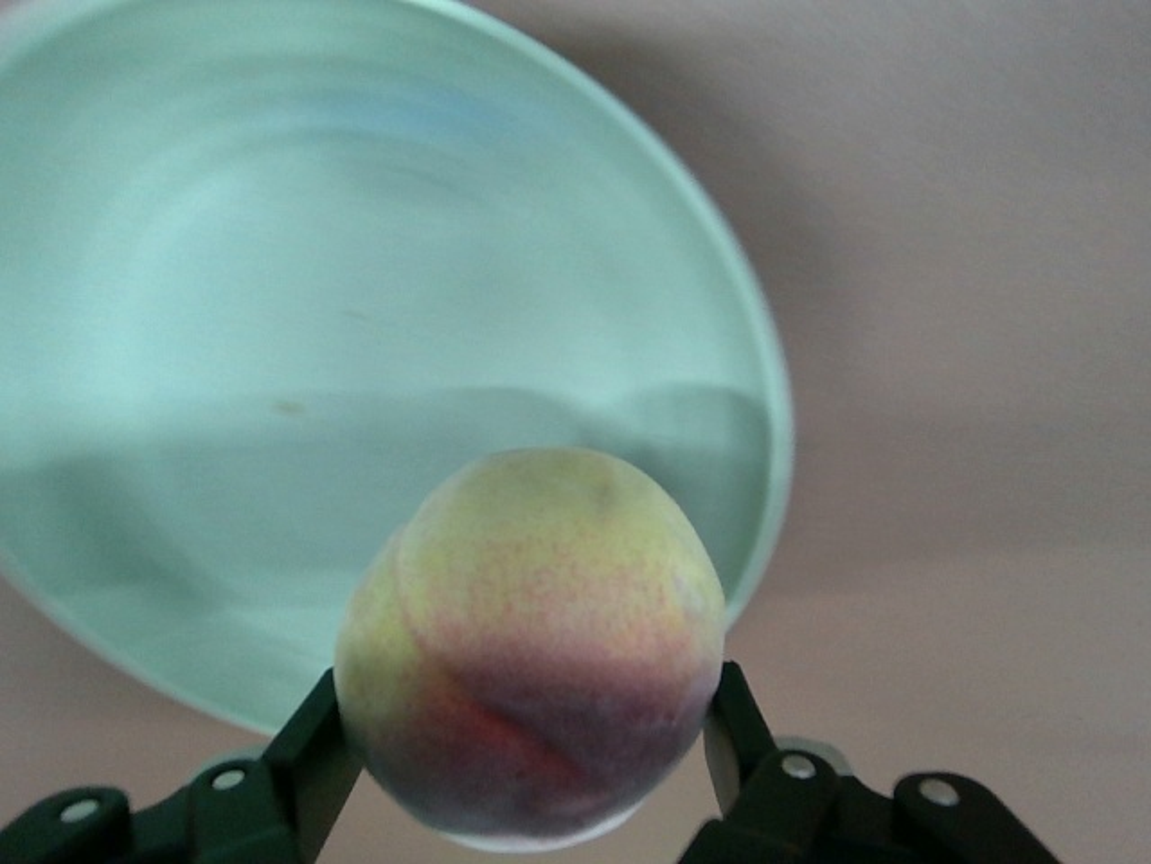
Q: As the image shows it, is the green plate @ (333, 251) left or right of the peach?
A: Left.
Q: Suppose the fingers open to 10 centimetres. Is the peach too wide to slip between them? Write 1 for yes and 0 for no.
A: 0
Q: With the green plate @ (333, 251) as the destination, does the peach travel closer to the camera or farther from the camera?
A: Farther.
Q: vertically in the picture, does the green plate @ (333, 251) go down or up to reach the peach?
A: Down.
